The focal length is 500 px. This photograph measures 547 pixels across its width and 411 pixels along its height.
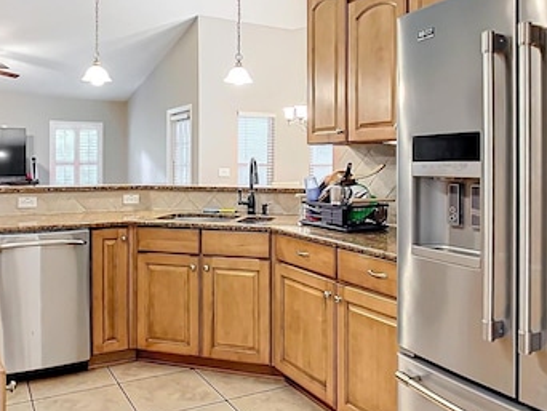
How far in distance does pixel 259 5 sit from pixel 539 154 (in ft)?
17.2

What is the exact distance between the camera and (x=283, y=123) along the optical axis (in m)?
6.83

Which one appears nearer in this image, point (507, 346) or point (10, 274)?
point (507, 346)

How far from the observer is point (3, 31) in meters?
5.83

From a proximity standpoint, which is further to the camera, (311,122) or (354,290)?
(311,122)

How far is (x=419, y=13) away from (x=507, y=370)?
1.10 metres

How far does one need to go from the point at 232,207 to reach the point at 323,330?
135cm

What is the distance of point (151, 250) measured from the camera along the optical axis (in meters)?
3.12

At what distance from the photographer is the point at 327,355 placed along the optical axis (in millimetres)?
2549

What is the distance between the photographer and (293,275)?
2.78 metres

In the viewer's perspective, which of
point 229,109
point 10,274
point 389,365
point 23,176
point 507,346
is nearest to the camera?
point 507,346

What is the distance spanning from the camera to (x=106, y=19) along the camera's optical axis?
5.82 meters

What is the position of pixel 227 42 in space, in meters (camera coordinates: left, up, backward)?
(0.60, 2.11, -6.32)

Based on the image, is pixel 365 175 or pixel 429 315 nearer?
pixel 429 315

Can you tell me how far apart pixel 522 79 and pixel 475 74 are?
0.18 metres

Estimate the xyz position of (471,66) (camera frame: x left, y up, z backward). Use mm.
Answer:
(-569, 408, -1489)

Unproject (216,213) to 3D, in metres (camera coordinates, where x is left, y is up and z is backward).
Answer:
(0.41, -0.05, -3.56)

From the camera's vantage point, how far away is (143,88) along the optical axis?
327 inches

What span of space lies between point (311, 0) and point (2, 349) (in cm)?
270

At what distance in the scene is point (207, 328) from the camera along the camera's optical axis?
121 inches

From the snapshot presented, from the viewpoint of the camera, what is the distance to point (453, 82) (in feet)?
5.08

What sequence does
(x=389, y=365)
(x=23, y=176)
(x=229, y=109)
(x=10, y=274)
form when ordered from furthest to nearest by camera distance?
(x=23, y=176)
(x=229, y=109)
(x=10, y=274)
(x=389, y=365)

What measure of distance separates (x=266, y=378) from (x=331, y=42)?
199cm
